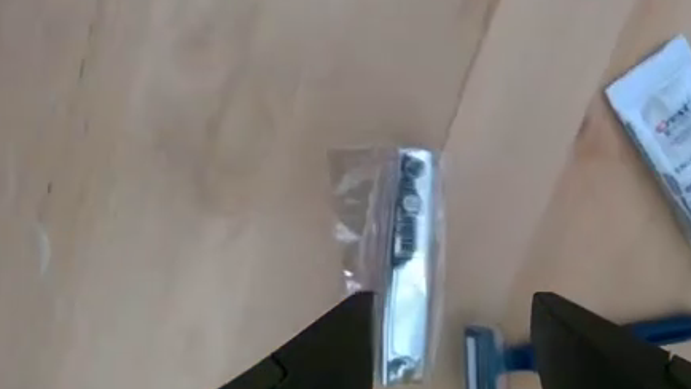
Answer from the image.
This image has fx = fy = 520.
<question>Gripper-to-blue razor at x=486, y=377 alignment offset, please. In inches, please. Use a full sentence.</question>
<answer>Aiming the tool tip at the blue razor at x=486, y=377 without moving forward requires 0.7 inches right and 2.3 inches down.</answer>
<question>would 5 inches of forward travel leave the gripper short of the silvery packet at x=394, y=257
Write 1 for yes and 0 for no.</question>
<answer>0</answer>
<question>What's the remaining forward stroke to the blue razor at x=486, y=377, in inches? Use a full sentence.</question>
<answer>The approach-axis offset between the TCP and the blue razor at x=486, y=377 is 2.4 inches.</answer>
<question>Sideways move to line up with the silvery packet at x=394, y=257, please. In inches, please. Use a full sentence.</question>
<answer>With respect to the gripper tips, the lateral displacement of the silvery packet at x=394, y=257 is 0.6 inches left.</answer>
